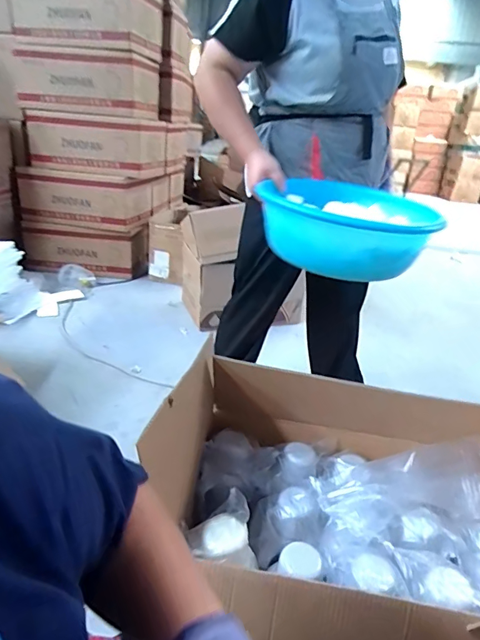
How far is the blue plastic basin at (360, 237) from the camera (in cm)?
91.3
